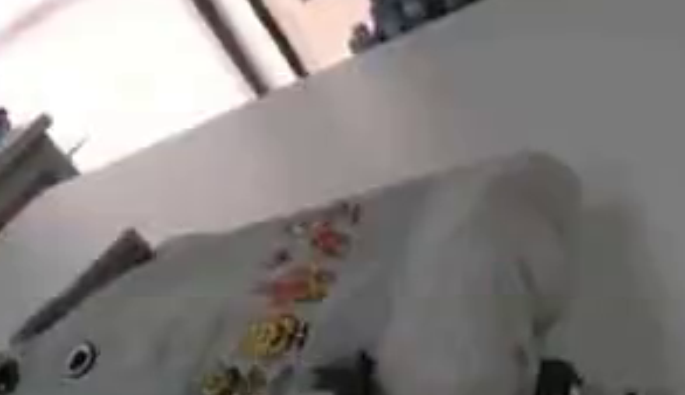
[request] Which is closest to the camera between pixel [15, 59] and pixel [513, 265]? Reply in plain English.
[reply] Pixel [513, 265] is nearer the lens.
[request] Quick one: how much further out is pixel [33, 50] than pixel [529, 255]? Reply in plain English.
[reply] Just about 2.46 m.
[request] Please determine how far apart pixel [513, 265] and pixel [104, 115] are. Reply in plain English.
[reply] About 2.70 m apart.
[request] Tell me if pixel [50, 26] is beyond 1.6 m from the camera. (Y/N)
[reply] Y
